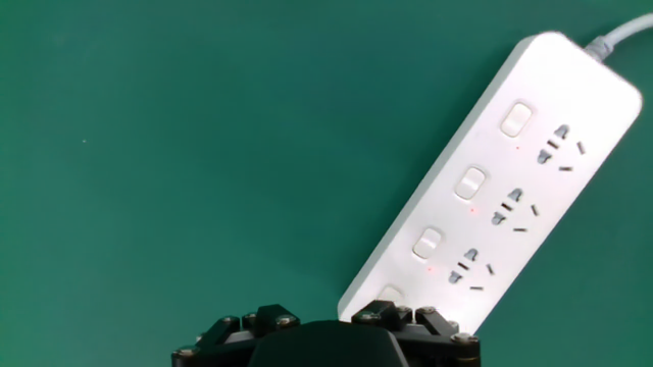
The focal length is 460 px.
Q: Point <536, 86> is how far from the camera? Don't use digits.
A: Two hundred forty-nine millimetres
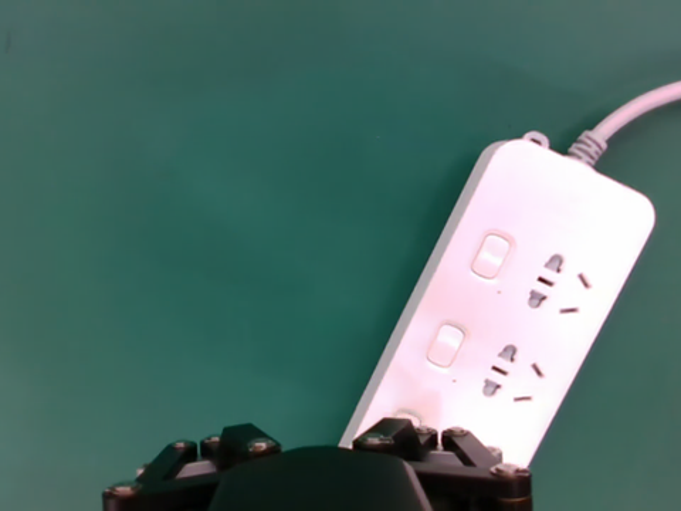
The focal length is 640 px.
Q: Point <109, 206> is how far from the camera? Don't use digits.
A: Two hundred eighty-seven millimetres
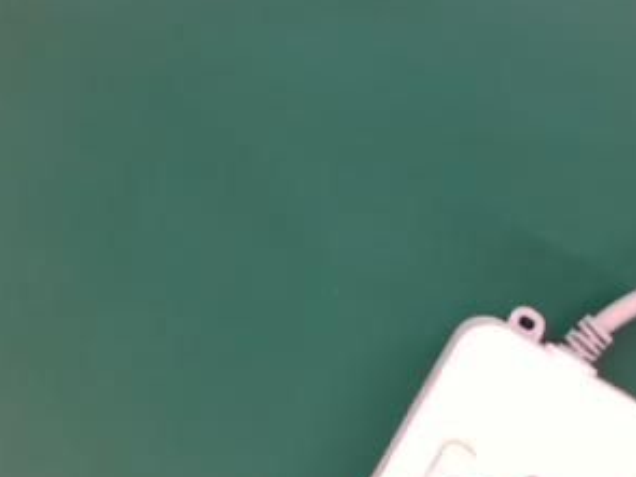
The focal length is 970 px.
Q: Point <540, 93> is how far from the camera? Don't use digits.
A: Three hundred thirty-three millimetres
